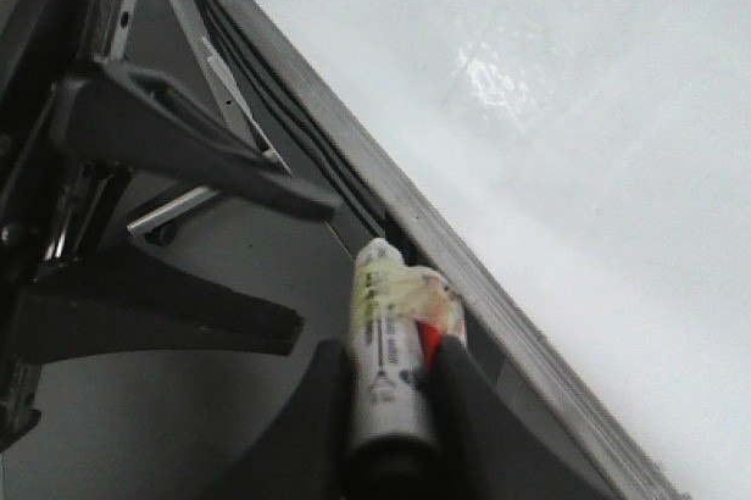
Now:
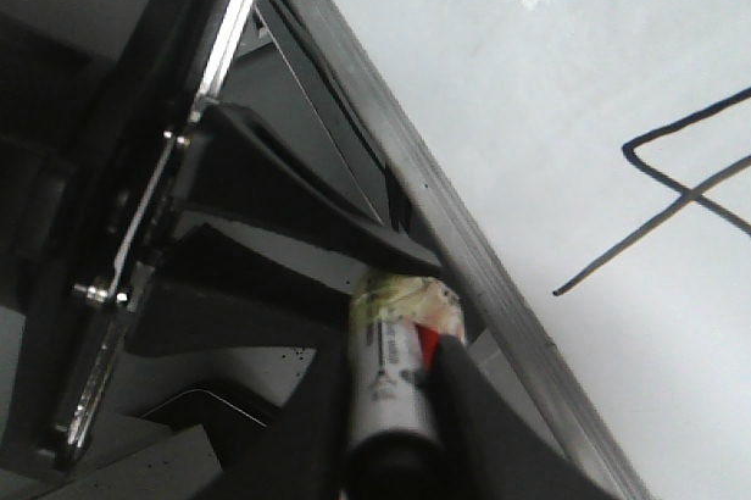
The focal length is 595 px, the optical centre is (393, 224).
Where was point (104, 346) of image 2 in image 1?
moved
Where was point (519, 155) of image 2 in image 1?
[492, 176]
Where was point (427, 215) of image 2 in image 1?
[420, 242]
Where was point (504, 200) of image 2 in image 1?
[484, 217]
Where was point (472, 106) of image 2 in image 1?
[448, 143]
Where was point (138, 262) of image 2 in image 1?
moved
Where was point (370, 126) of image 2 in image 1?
[364, 175]
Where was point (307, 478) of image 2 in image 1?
on the gripper
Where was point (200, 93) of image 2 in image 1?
moved
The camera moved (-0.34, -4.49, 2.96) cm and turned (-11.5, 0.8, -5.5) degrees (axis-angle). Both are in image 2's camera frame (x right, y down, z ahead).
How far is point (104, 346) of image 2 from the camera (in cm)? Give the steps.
Match in image 1: it moved, so can't triangulate
Depth by eye: about 14.2 cm
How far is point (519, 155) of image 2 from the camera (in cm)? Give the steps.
Match in image 1: (492, 176)
Lens distortion: small
With the camera's turn undone = (492, 176) rotated by (11.5, -0.8, 5.5) degrees = (497, 62)
Disparity in y = 62 - 155 = -93 px
Pixels from centre = 62 - 224 = -162 px
Depth = (focal length * move down - pixels from centre * move ahead) / disparity = (595 * (-4.49) - (-162) * 2.96) / (-93) = (-2671.55 - (-479.52)) / (-93) = -2192.03 / (-93) = 23.6 cm
